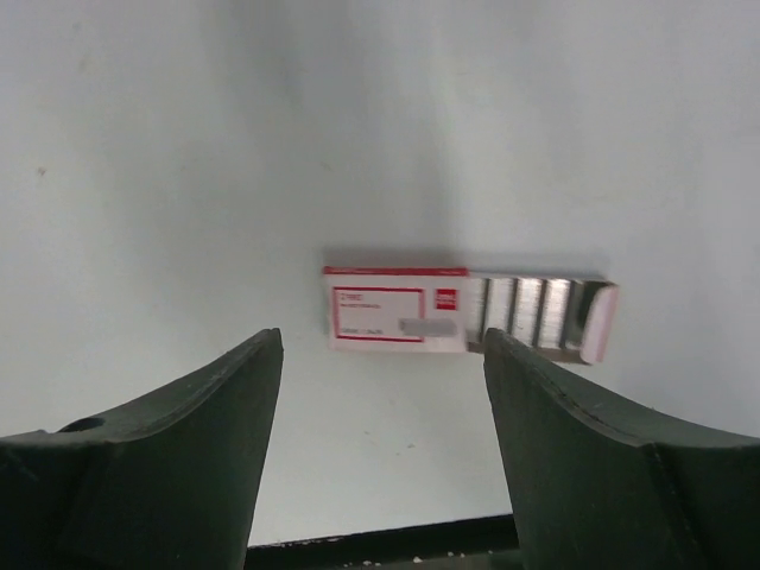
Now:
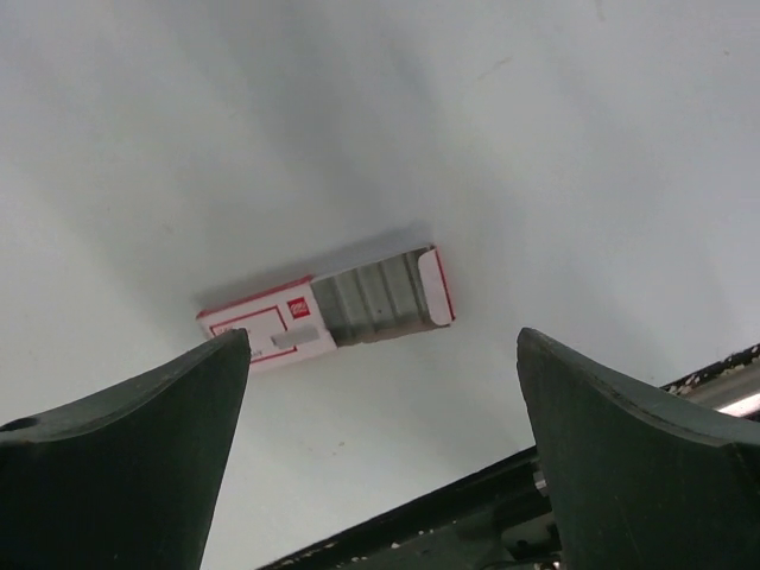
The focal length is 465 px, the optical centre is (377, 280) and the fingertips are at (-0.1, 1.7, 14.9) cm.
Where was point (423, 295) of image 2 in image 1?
[582, 327]
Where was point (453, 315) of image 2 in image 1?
[600, 356]
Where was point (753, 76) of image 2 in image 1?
out of view
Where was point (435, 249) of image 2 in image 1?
[616, 288]
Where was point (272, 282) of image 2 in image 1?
[421, 262]
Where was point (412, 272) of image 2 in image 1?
[574, 300]
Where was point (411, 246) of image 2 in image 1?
[583, 274]
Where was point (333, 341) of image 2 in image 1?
[465, 343]
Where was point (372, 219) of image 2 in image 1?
[555, 234]
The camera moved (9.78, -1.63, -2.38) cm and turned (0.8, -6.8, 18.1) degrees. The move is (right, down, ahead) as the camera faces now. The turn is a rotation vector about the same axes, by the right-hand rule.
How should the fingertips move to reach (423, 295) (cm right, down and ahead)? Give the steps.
Match in image 1: (582, 327)
Lens distortion: small
Corrected for the turn = (582, 327) rotated by (-0.8, 6.8, -18.1) degrees = (657, 257)
Parallax in x = 657 - 423 = 234 px
Pixels from centre = 657 - 377 = 280 px
Depth = (focal length * move right - pixels from centre * move ahead) / parallax = (465 * 9.78 - 280 * (-2.38)) / 234 = (4547.7 - (-666.4)) / 234 = 5214.1 / 234 = 22.3 cm
Right of the camera = (x - centre x) * depth / focal length = (423 - 377) * 22.3 / 465 = 2.2 cm
Down from the camera = (y - centre y) * depth / focal length = (295 - 280) * 22.3 / 465 = 0.7 cm
Offset = (right, down, depth) - fingertips = (2.2, 0.7, 22.3) - (-0.1, 1.7, 14.9) = (2.3, -1.0, 7.4) cm
Would closing now pinch that exact spot? no
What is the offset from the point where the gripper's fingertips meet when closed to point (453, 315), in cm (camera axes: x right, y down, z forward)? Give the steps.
Match in image 1: (600, 356)
Lens distortion: small
Corrected for the turn = (600, 356) rotated by (-0.8, 6.8, -18.1) degrees = (687, 281)
Parallax in x = 687 - 453 = 234 px
Pixels from centre = 687 - 377 = 310 px
Depth = (focal length * move right - pixels from centre * move ahead) / parallax = (465 * 9.78 - 310 * (-2.38)) / 234 = (4547.7 - (-737.8)) / 234 = 5285.5 / 234 = 22.6 cm
Right of the camera = (x - centre x) * depth / focal length = (453 - 377) * 22.6 / 465 = 3.7 cm
Down from the camera = (y - centre y) * depth / focal length = (315 - 280) * 22.6 / 465 = 1.7 cm
Offset = (right, down, depth) - fingertips = (3.7, 1.7, 22.6) - (-0.1, 1.7, 14.9) = (3.8, 0.0, 7.7) cm
Would closing now pinch that exact spot? no
